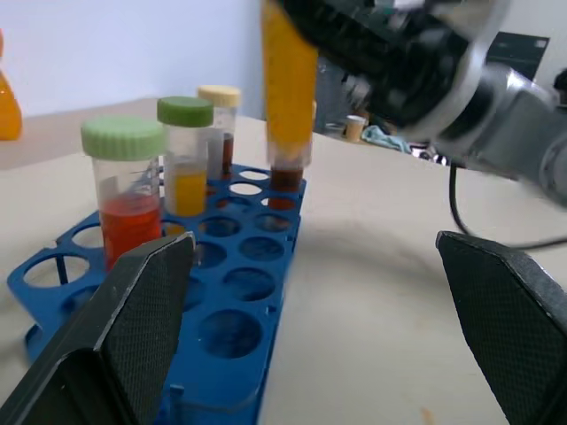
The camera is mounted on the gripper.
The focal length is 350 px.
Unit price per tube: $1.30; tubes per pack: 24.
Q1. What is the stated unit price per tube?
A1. The stated unit price is $1.30 per tube.

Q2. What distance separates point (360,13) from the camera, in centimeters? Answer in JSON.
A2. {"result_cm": 16.1}

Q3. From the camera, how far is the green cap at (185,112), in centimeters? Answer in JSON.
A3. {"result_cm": 20.4}

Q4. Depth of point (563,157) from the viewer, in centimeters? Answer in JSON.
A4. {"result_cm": 20.7}

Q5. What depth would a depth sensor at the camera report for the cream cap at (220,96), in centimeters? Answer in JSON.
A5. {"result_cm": 26.6}

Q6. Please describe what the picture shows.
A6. The picture shows a blue rack holding capped tubes of coloured liquid on a pale table, with a blurred robotic arm with orange fingers reaching in from above.

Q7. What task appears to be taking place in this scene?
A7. A robot appears to be placing tubes into a rack or removing them from it.

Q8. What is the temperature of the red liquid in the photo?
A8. The temperature of the liquid cannot be determined from the photo.

